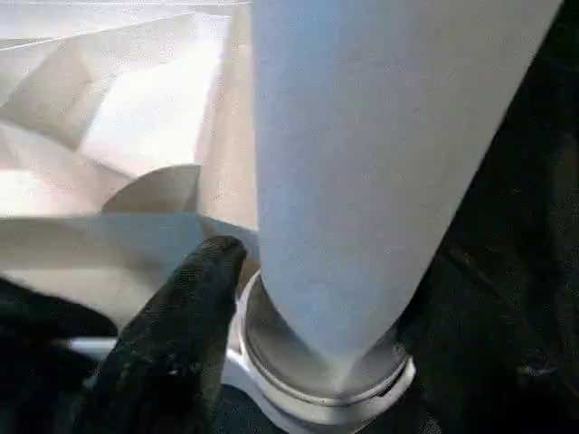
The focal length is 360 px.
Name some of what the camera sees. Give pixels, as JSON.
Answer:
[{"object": "socket collar", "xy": [317, 384]}]

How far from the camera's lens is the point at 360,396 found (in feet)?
0.330
